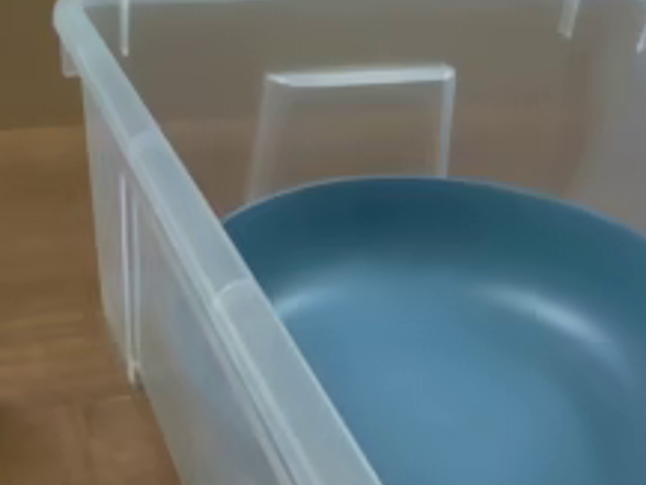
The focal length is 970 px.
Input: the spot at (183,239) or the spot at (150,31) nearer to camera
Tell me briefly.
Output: The spot at (183,239), it seems.
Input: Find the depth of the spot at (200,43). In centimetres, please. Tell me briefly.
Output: It's roughly 41.7 centimetres from the lens.
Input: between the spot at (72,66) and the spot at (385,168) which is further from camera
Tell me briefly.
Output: The spot at (385,168) is more distant.
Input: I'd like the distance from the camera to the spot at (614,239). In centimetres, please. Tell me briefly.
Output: Maybe 40.0 centimetres.
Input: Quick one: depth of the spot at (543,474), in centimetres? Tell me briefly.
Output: Maybe 34.8 centimetres.
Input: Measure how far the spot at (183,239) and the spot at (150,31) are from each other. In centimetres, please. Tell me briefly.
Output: I'd say 20.9 centimetres.
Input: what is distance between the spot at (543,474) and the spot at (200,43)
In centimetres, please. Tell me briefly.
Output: About 22.1 centimetres.
